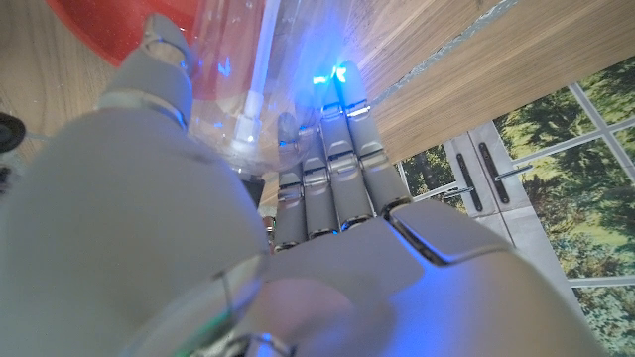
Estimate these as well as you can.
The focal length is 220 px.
Q1. How far do you reckon the spot at pixel (x=545, y=173) is from the spot at pixel (x=514, y=193), in inches?
A1. 2.1

Q2. farther from camera: the spot at pixel (x=379, y=128) than the spot at pixel (x=530, y=17)?
A2. yes

Q3. how far is the spot at pixel (x=530, y=17) from the spot at pixel (x=379, y=128) in real life
(in inches)
A3. 9.3

Q4. Give me the range from the camera to the spot at pixel (x=522, y=218). (in inches)
A4. 15.8

Q5. Check if the spot at pixel (x=545, y=173) is closer to camera than the spot at pixel (x=76, y=84).
A5. no

Q6. How far from the camera would you say the spot at pixel (x=339, y=173) is, in inches?
A6. 4.4

